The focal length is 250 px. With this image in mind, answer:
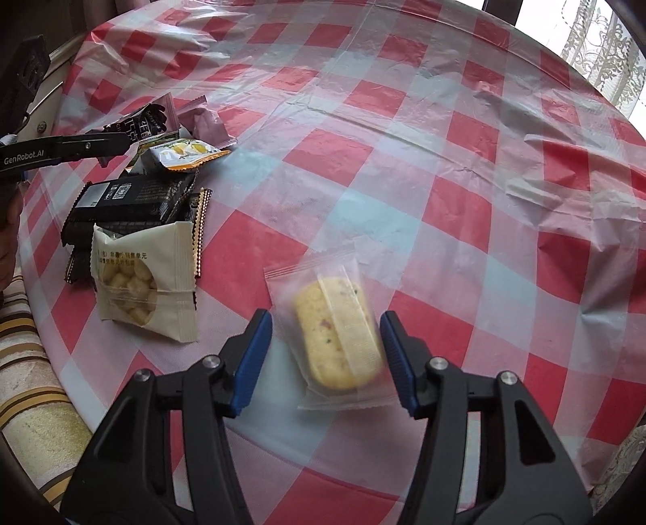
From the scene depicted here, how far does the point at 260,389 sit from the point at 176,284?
0.068 metres

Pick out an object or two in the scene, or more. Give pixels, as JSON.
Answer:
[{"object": "clear wrapper", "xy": [337, 339]}, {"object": "window", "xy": [145, 278]}, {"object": "striped cushion", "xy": [28, 363]}]

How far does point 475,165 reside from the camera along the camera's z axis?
0.190 meters

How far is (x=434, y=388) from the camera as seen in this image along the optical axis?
6.7 centimetres

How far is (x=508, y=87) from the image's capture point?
19.8cm

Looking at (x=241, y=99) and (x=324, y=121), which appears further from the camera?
(x=241, y=99)

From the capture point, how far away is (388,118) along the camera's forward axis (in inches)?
8.39

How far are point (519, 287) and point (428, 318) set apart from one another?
85 mm

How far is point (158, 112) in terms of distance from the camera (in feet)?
0.479

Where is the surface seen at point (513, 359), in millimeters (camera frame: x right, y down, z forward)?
(121, 70, 116)

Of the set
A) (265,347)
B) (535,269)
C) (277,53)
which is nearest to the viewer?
(265,347)

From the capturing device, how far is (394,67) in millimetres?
237

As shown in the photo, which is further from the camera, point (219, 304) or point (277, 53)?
point (277, 53)

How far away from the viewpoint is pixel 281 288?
0.133 meters

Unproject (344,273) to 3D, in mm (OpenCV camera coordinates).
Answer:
(9, 11, 126)

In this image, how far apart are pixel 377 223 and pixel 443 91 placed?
20.6 cm

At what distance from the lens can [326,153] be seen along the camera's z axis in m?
0.186

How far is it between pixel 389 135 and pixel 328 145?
0.192 ft
